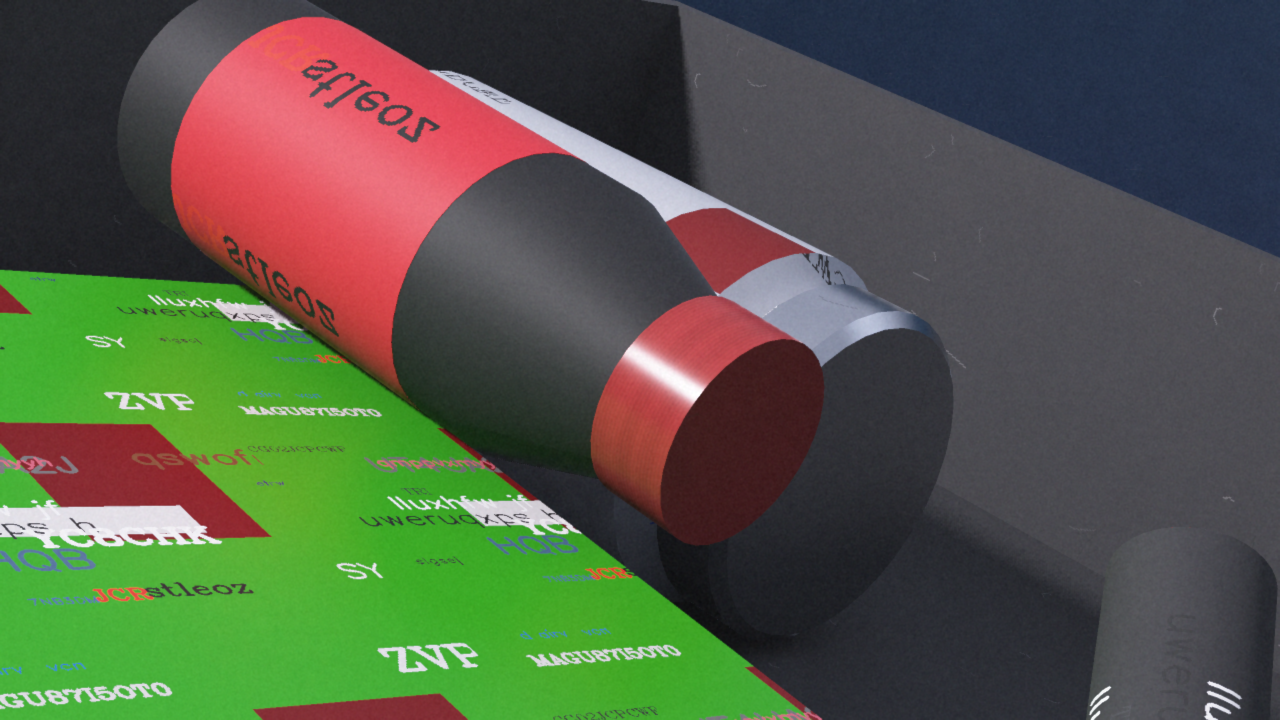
> Measure point (326, 345) to the bottle seen at (465, 262), straight line. [millimeters] Roughly is fine.
Best guess: 44 mm.
> From this vantage point, how far off is point (458, 562)? [millimeters] Roughly is fine.
263 mm, roughly.
> Does the camera see point (127, 626) at a greater distance than point (67, 372)?
no
